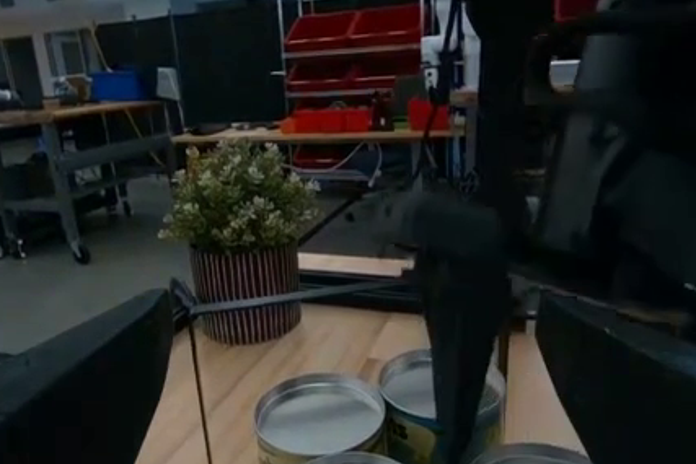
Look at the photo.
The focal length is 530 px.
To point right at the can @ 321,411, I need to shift 0.9 cm left and 12.8 cm down.
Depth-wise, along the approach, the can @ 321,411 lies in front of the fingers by 13.0 cm.
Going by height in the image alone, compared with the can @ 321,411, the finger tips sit higher.
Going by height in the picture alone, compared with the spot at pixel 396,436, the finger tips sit higher.
